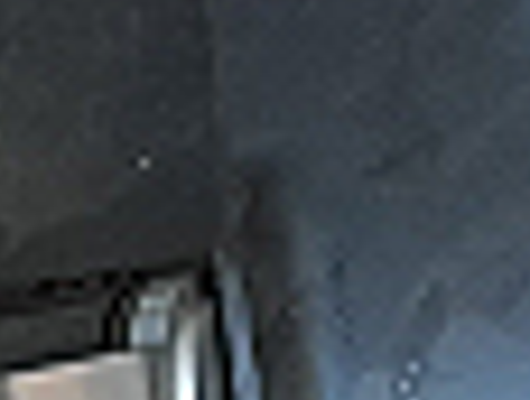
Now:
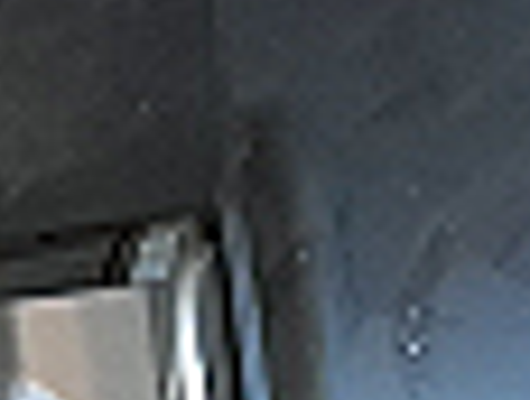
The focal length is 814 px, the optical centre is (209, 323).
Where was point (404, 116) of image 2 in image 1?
[400, 171]
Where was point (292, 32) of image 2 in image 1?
[288, 87]
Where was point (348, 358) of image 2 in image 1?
out of view
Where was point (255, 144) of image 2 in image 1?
[253, 198]
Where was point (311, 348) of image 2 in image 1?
out of view
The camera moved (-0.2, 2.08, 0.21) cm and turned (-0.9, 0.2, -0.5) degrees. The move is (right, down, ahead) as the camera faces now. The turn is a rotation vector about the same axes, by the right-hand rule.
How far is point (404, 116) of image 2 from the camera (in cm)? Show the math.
Match in image 1: (400, 171)
Lens distortion: small
Corrected for the turn = (400, 171) rotated by (0.9, -0.2, 0.5) degrees = (399, 160)
Parallax in y = 160 - 116 = 44 px
Pixels from centre = 160 - 323 = -163 px
Depth = (focal length * move down - pixels from centre * move ahead) / parallax = (814 * 2.08 - (-163) * 0.21) / 44 = (1693.12 - (-34.23)) / 44 = 1727.35 / 44 = 39.3 cm
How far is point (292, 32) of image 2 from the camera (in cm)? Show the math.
Match in image 1: (288, 87)
Lens distortion: small
Corrected for the turn = (288, 87) rotated by (0.9, -0.2, 0.5) degrees = (288, 74)
Parallax in y = 74 - 32 = 42 px
Pixels from centre = 74 - 323 = -249 px
Depth = (focal length * move down - pixels from centre * move ahead) / parallax = (814 * 2.08 - (-249) * 0.21) / 42 = (1693.12 - (-52.29)) / 42 = 1745.41 / 42 = 41.6 cm
